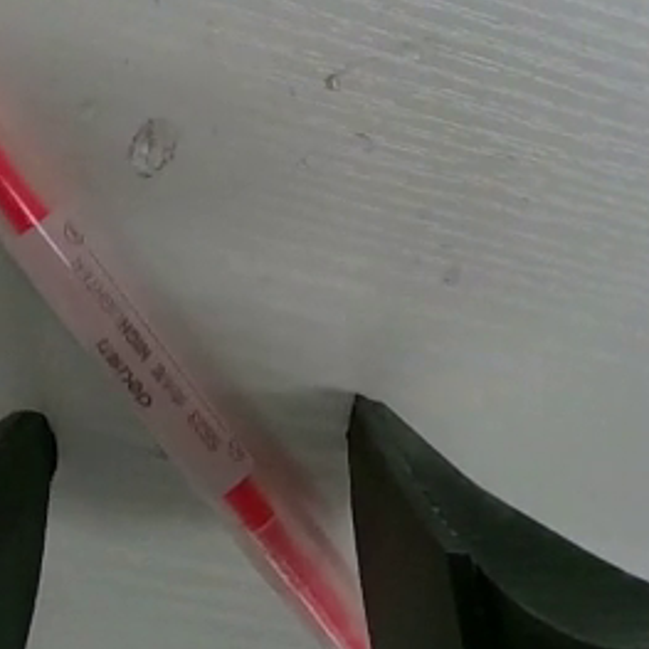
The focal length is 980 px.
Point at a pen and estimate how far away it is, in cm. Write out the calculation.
Location: (48, 243)
Edge pixels: (69, 327), (122, 287)
Size in pixels = sqrt((122 - 69)**2 + (327 - 287)**2) = 66 px
Physical size ~ 1.0 cm
Distance from the camera = focal length * physical size / size in pixels = 980 * 1.0 / 66 = 14.8 cm
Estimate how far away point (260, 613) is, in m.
0.16
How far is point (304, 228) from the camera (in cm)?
14.0
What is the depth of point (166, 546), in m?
0.16
